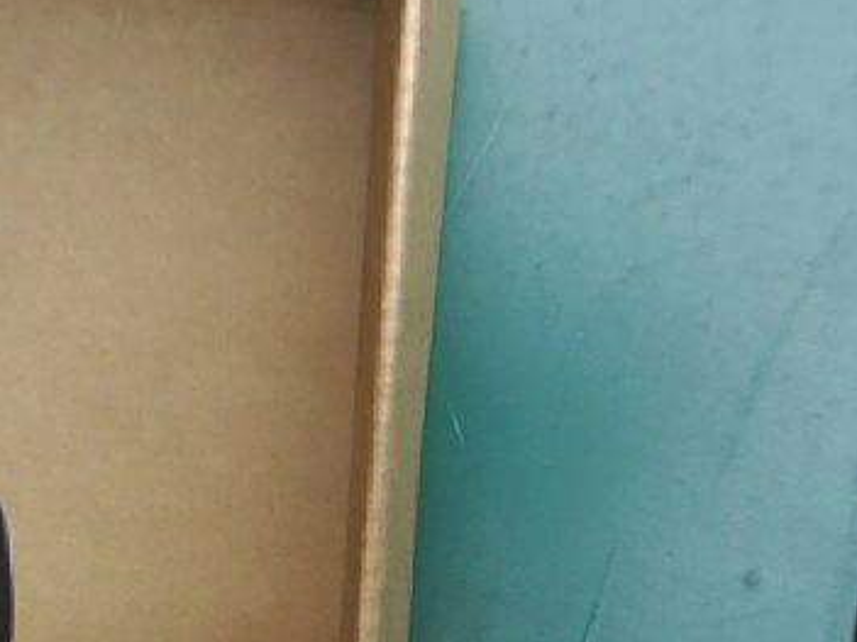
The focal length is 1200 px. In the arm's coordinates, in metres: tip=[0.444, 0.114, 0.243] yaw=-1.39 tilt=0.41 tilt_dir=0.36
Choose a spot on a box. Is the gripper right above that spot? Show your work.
Box: pixel (50, 115)
Where the gripper would land: (478, 421)
Offset right in the picture ≈ -0.103 m
Offset up in the picture ≈ 0.070 m
Picture right, in the arm's axes = (cos(yaw), sin(yaw)) = (cos(-1.39), sin(-1.39)) = (0.180, -0.984)
Picture up, in the arm's axes = (-sin(yaw), cos(yaw)) = (0.984, 0.180)
Move = offset right × picture right + offset up × picture up = -0.103 × (0.180, -0.984) + 0.070 × (0.984, 0.180) = (0.050, 0.114) m
Goal = tip + move = (0.444, 0.114) + (0.050, 0.114) = (0.494, 0.228) m
Length of the move = √(0.050² + 0.114²) = 0.124 m
Lined up (within 0.02 m)? 0.124 ≥ 0.02, so no
